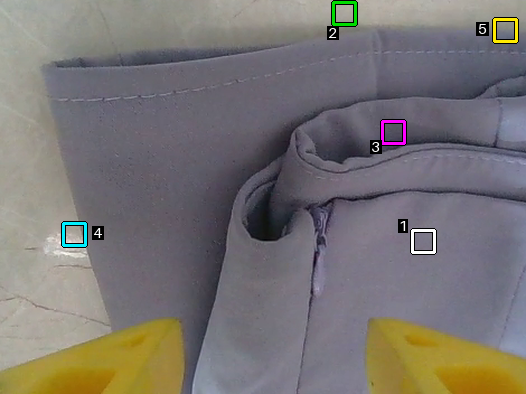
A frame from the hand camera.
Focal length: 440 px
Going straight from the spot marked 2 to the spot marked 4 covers 10.1 cm.
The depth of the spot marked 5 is 13.2 cm.
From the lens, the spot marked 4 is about 13.0 cm away.
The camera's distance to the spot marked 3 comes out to 12.7 cm.
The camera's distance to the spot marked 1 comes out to 13.9 cm.
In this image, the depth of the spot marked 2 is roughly 12.1 cm.
